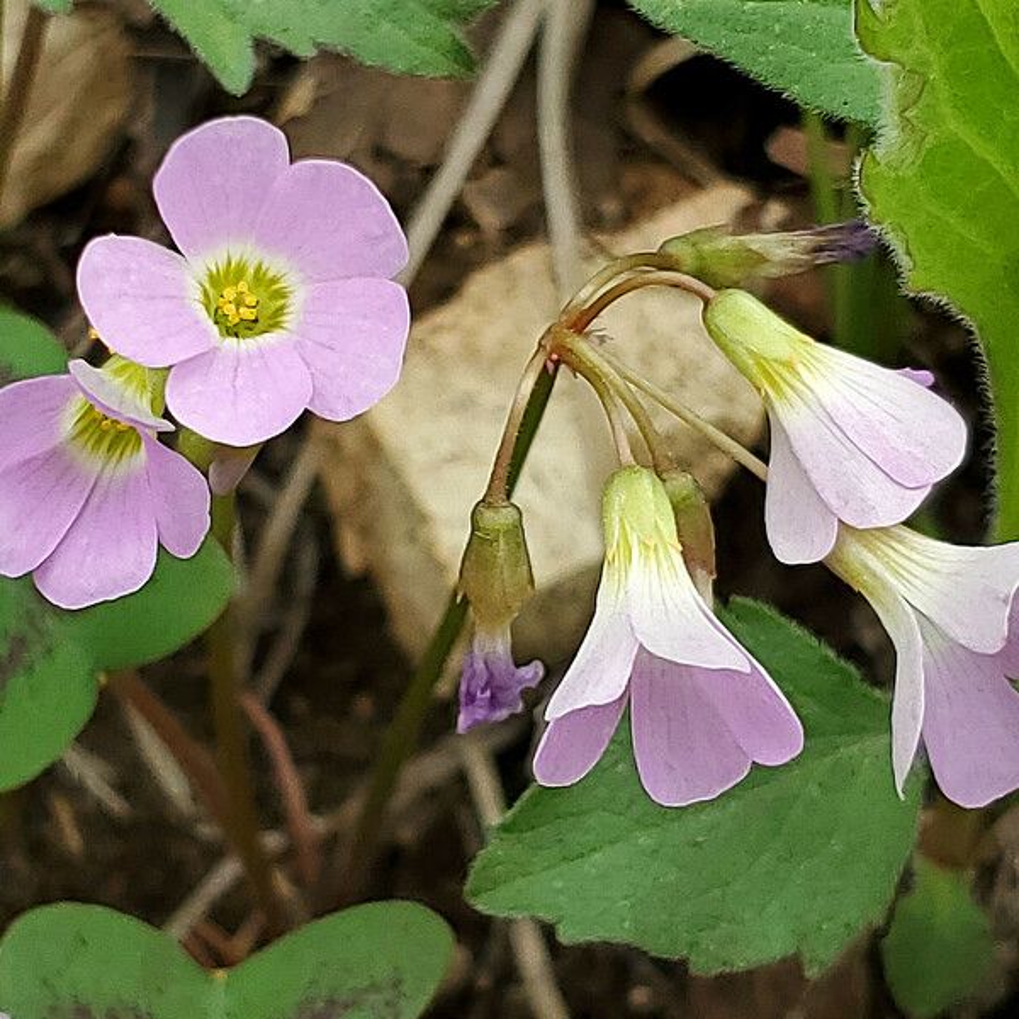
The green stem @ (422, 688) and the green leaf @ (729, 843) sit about 2 cm from each other.
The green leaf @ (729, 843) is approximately 2 cm in width.
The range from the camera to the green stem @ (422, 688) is 16 cm.
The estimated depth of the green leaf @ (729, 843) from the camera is 15 cm.
